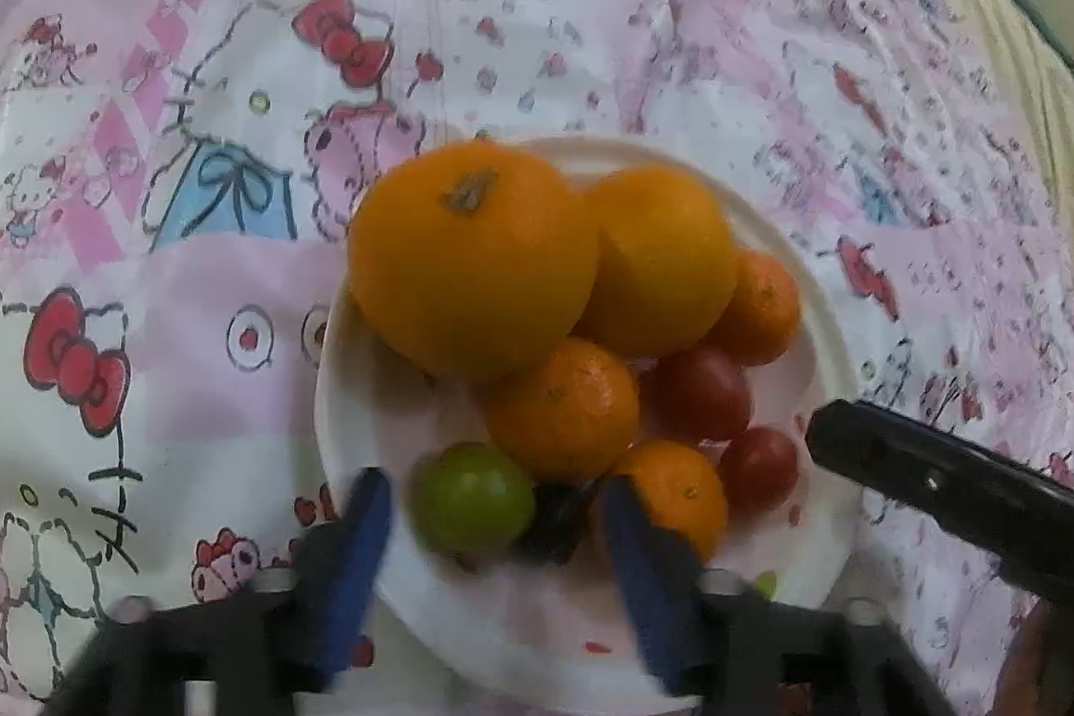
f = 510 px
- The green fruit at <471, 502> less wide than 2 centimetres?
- No
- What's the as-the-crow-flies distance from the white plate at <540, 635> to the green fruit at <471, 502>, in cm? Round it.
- Around 5 centimetres
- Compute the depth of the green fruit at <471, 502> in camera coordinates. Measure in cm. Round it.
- Around 13 centimetres
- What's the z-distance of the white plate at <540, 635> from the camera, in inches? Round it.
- Around 5 inches
